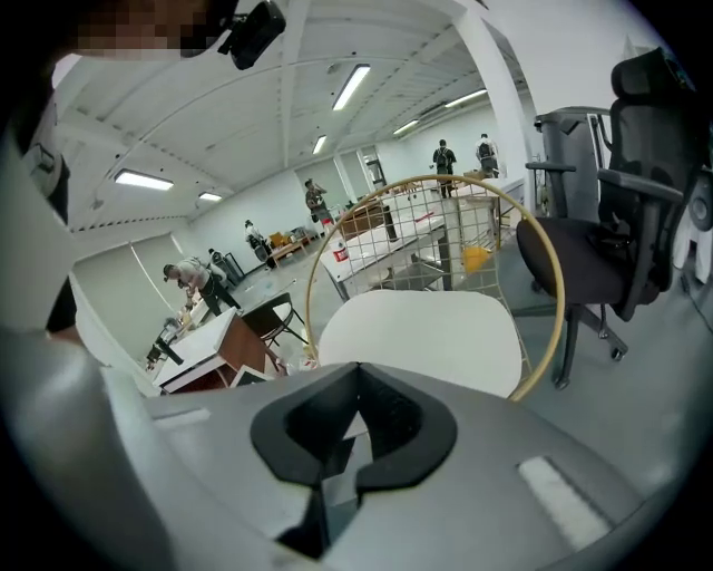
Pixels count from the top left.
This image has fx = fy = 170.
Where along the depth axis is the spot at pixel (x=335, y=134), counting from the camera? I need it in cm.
That's 373.4 centimeters.

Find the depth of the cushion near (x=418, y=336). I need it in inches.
Approximately 12.8 inches.

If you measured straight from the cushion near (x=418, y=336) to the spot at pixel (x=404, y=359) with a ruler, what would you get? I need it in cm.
Around 5.8 centimeters.

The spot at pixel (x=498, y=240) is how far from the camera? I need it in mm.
I'd say 1132 millimeters.

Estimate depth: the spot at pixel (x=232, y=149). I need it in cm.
It's roughly 227.6 centimeters from the lens.

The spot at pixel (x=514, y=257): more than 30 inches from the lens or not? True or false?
True

